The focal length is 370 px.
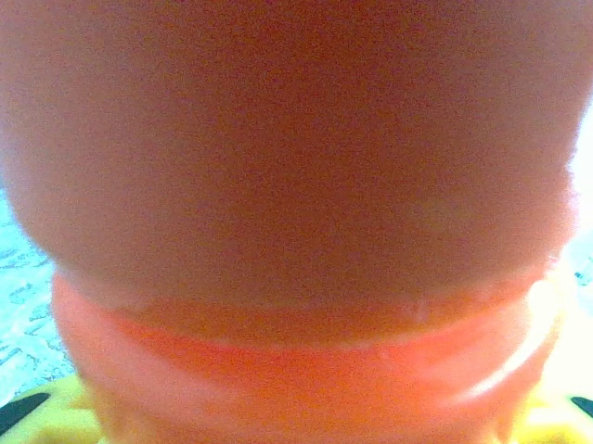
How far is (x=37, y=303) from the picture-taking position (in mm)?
411

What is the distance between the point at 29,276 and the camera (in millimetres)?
436

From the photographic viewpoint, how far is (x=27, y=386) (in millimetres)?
339

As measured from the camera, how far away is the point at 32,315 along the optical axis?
39.7 cm

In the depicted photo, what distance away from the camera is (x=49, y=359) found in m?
0.36

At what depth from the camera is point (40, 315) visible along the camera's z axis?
0.40 m

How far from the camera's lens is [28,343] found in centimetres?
37.2

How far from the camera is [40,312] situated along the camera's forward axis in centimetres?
40.2

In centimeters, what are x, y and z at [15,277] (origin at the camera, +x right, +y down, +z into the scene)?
(-33.2, 6.6, 43.0)

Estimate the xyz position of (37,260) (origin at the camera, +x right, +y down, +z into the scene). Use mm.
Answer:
(-327, 48, 459)

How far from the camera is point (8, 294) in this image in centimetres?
41.0
